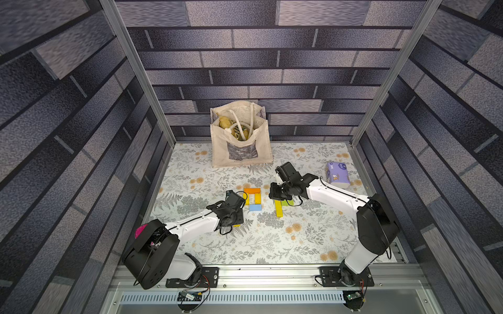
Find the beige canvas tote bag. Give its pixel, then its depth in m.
(240, 132), 0.975 m
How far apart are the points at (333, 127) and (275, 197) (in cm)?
68.7
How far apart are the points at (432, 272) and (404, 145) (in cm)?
51.5
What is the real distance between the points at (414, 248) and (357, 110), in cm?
73.3
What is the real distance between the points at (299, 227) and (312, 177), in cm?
34.2
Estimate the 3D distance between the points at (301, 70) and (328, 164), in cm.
52.2
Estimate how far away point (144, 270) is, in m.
0.423
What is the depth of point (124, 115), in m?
0.810
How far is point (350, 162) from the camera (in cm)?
113.2
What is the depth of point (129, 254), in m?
0.445
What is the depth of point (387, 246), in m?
0.468
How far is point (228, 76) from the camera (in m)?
0.942
